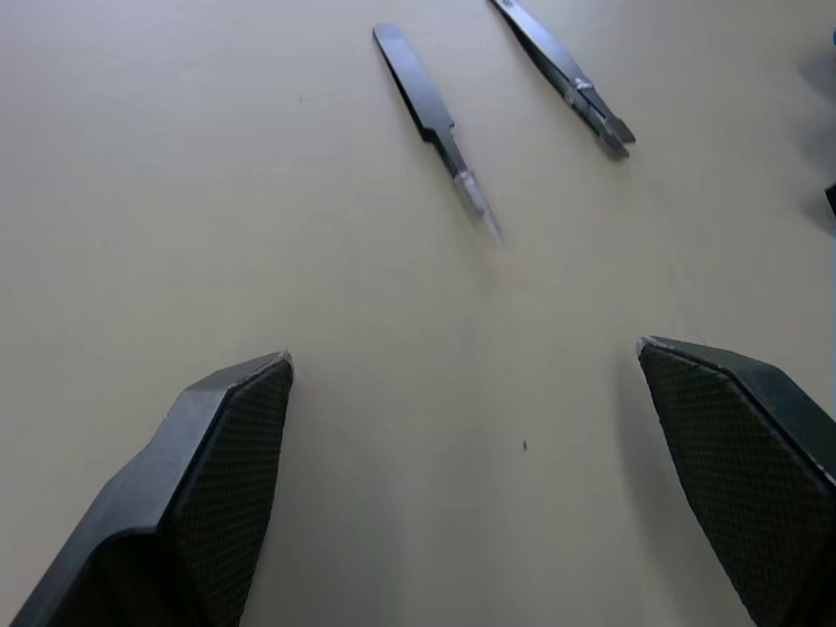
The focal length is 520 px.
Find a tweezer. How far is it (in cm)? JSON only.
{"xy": [550, 55], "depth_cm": 16.5}
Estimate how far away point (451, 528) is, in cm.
9.1
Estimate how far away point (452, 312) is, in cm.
11.4
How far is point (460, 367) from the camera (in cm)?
10.8
